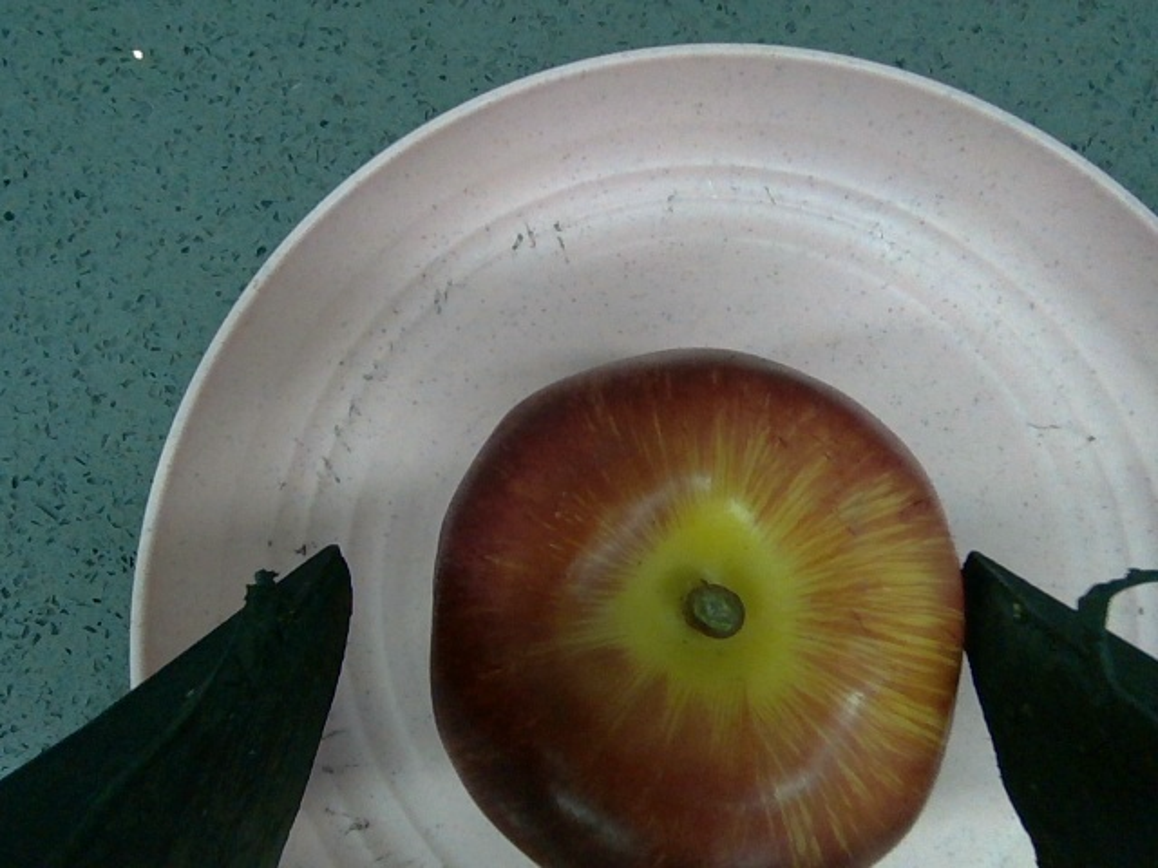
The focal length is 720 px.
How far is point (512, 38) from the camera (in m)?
0.187
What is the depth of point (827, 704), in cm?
8.1
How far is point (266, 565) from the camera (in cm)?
14.8
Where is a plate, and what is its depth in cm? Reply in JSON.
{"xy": [842, 217], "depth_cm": 16.4}
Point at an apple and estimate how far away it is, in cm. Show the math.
Position in the image: (697, 637)
Edge pixels: (435, 608), (961, 608)
Size in pixels = 961 - 435 = 526 px
Real size ~ 6.5 cm
Distance from the camera = focal length * real size / size in pixels = 720 * 6.5 / 526 = 8.9 cm
